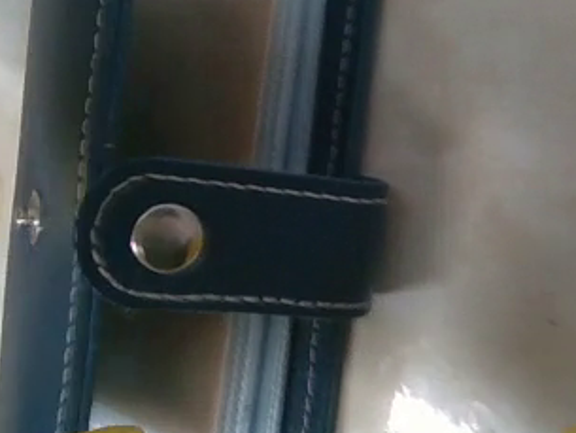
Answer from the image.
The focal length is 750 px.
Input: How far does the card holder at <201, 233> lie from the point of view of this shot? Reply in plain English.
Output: Relative to the camera, the card holder at <201, 233> sits at a depth of 4 inches.
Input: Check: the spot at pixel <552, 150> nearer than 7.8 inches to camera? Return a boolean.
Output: true
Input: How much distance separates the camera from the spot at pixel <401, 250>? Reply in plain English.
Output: The z-distance from the camera to the spot at pixel <401, 250> is 5 inches.
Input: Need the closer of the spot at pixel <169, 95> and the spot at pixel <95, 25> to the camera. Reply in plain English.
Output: Of the spot at pixel <169, 95> and the spot at pixel <95, 25>, the one in front from the camera's view is the spot at pixel <95, 25>.
